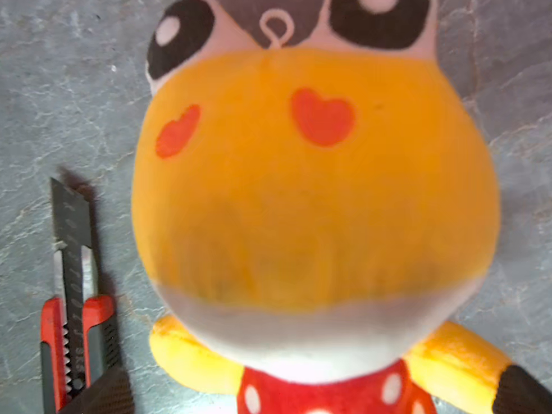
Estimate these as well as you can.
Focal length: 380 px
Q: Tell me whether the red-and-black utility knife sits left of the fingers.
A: yep
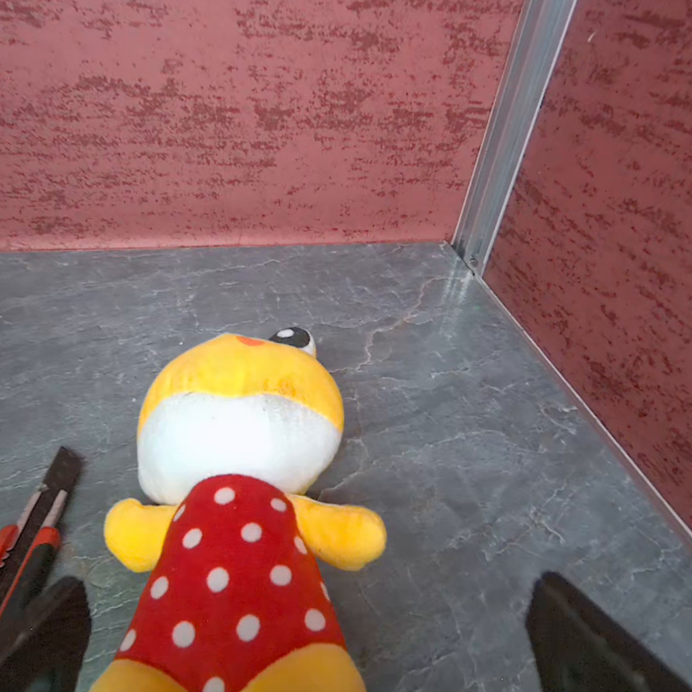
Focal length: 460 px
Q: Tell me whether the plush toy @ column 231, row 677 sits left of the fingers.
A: yep
